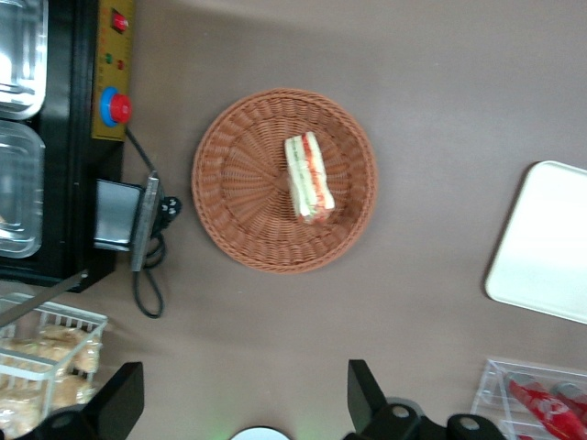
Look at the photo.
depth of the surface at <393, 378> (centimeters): 67.2
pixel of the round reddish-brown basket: <229, 183>
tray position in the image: <541, 247>
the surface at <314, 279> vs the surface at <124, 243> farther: surface at <314, 279>
